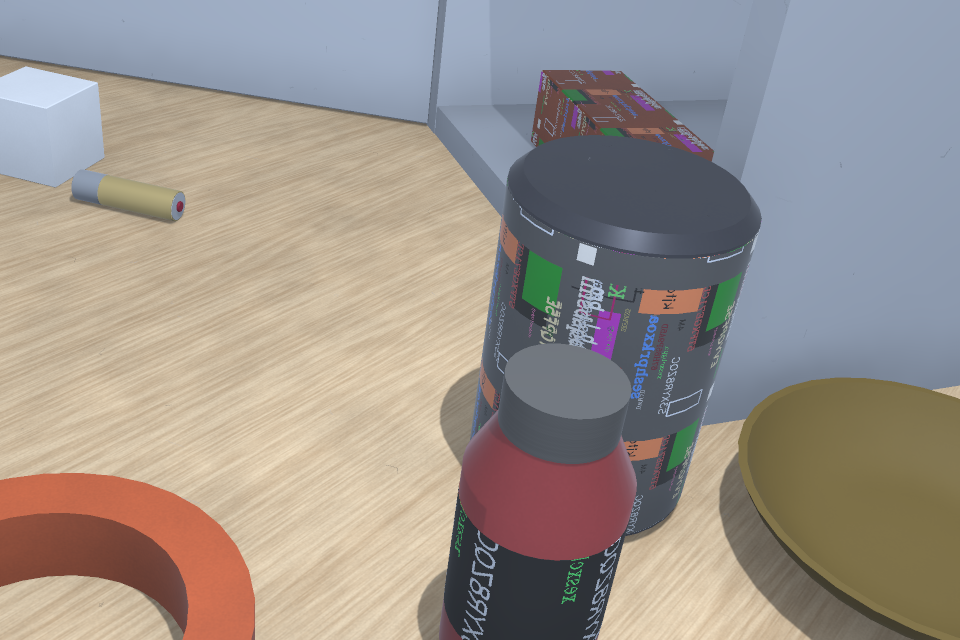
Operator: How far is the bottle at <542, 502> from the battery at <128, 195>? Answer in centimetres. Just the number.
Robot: 30.3
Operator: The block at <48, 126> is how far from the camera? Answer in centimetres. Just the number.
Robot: 46.3
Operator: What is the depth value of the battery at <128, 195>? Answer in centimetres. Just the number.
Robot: 45.9
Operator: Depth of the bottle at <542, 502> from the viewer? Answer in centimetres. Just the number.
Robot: 23.2
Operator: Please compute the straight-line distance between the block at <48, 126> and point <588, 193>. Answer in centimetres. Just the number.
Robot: 29.8
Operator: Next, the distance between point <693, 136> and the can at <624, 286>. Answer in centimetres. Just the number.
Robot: 22.8
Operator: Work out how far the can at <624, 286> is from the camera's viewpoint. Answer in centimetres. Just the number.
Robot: 26.7
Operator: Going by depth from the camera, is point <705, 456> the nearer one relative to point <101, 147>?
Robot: Yes.
